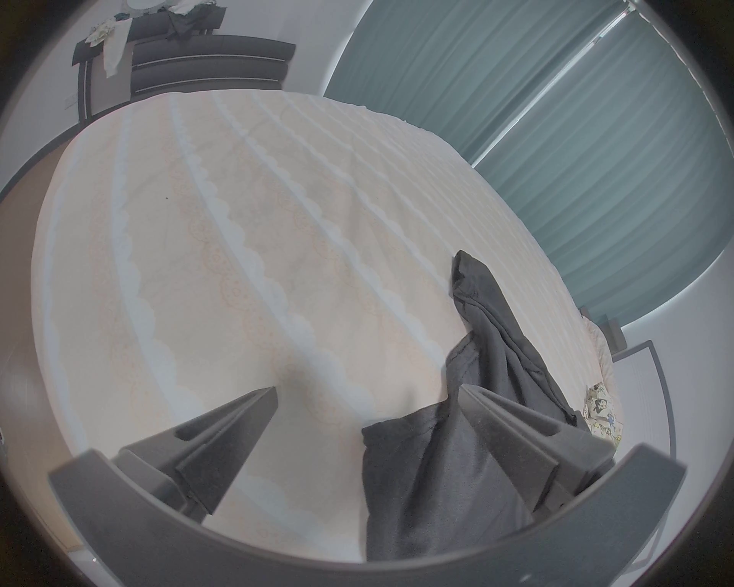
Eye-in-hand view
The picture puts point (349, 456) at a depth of 3.7 in.
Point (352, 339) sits 5.3 in from the camera.
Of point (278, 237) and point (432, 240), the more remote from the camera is point (432, 240).
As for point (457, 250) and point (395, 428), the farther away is point (457, 250).
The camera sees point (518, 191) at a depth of 41.6 in.
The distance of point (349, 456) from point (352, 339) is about 2.9 in.
